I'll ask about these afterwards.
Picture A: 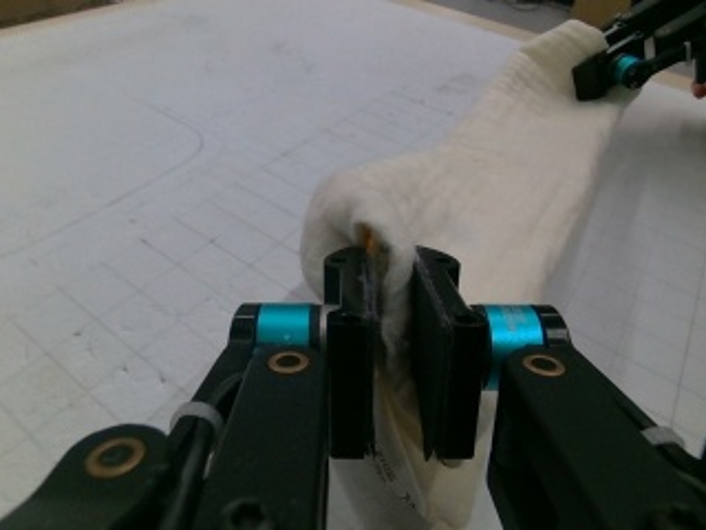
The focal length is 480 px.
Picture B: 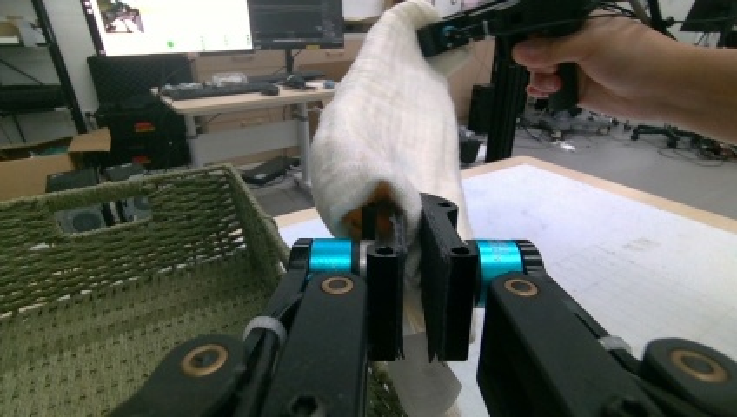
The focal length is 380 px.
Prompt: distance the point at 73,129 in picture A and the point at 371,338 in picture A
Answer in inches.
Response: approx. 10.6 inches

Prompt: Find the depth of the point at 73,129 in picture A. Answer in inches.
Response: approx. 10.7 inches

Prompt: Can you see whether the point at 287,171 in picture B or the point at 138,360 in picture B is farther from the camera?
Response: the point at 287,171 in picture B

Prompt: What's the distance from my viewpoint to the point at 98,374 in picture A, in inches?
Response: approx. 6.4 inches

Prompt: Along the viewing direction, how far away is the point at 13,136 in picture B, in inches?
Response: approx. 97.4 inches

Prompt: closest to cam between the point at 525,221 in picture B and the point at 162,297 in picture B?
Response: the point at 162,297 in picture B

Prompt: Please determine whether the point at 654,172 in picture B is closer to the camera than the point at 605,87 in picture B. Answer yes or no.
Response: no

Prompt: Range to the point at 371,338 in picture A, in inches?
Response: approx. 3.2 inches

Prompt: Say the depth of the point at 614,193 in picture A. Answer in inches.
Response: approx. 11.1 inches

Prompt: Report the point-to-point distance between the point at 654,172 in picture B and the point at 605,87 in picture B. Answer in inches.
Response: approx. 113.4 inches

